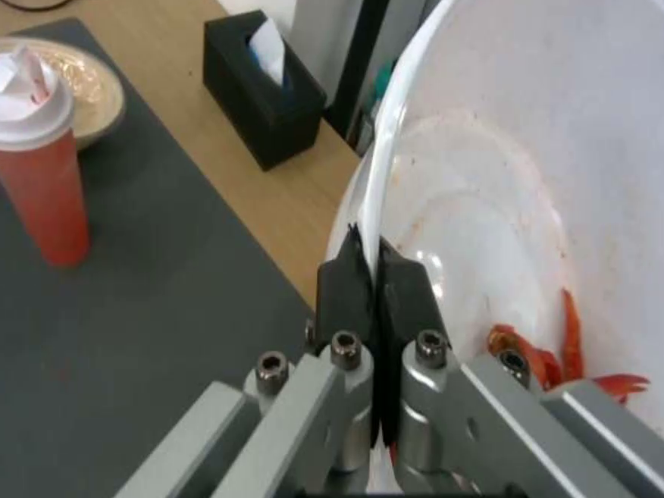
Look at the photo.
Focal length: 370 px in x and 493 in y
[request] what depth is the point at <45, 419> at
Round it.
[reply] 0.40 metres
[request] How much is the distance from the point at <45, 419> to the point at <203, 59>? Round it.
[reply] 0.49 metres
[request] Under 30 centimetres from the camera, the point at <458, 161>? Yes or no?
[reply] yes
